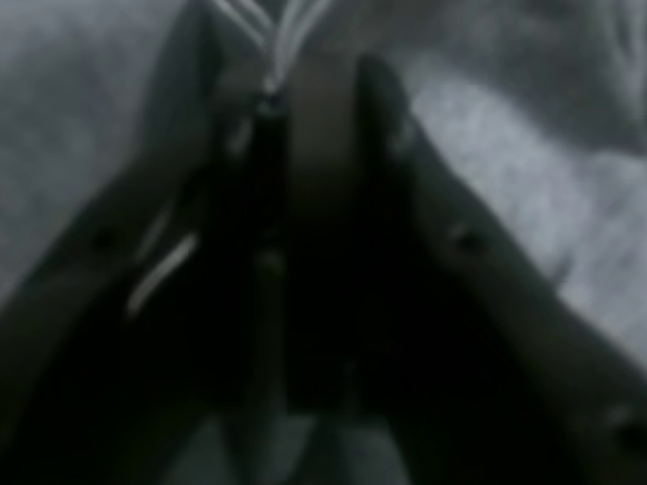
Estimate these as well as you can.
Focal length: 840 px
the point at x=519, y=6 farther than the point at x=50, y=210 by (cm) = 2.0
range to the point at x=550, y=96 (cm) = 14.7
the point at x=462, y=36 camera distance (cm) = 14.2
the point at x=79, y=93 depth (from camera) (cm) = 12.6
